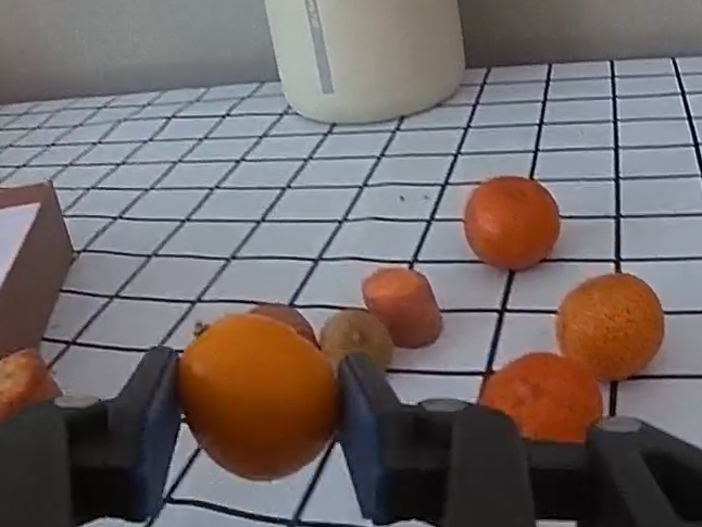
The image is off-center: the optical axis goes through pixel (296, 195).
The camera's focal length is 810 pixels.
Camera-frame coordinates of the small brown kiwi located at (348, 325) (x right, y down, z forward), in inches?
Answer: (1.2, 2.1, 11.5)
